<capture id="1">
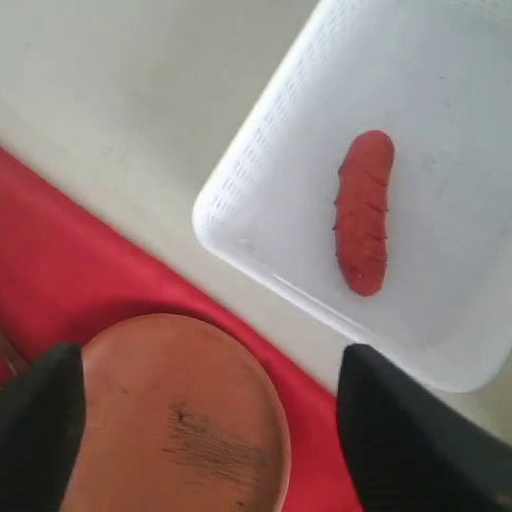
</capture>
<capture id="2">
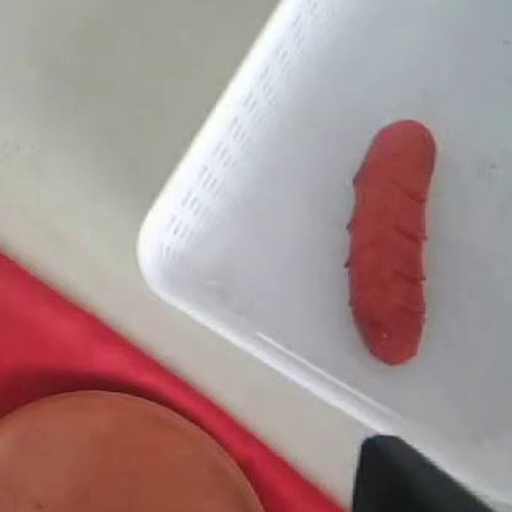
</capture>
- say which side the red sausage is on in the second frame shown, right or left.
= right
